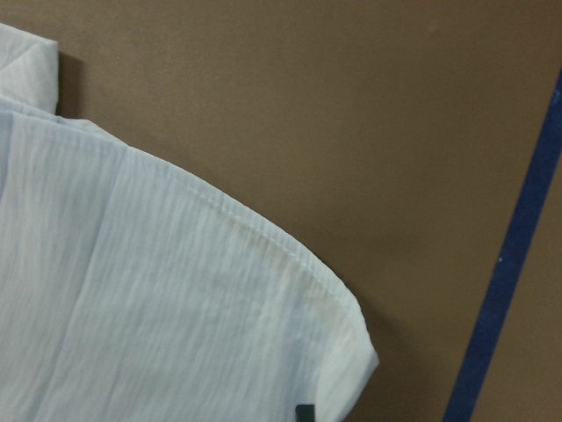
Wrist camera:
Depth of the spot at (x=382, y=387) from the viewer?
About 17.2 cm
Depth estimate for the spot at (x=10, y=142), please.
About 20.0 cm
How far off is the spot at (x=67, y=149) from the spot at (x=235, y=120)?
About 8.4 cm
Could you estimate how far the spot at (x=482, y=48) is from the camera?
About 17.4 cm
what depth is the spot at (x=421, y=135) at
About 17.6 cm
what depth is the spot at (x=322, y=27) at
About 18.6 cm
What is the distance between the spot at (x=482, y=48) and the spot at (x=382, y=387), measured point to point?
About 15.1 cm
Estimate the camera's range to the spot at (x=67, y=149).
About 19.6 cm
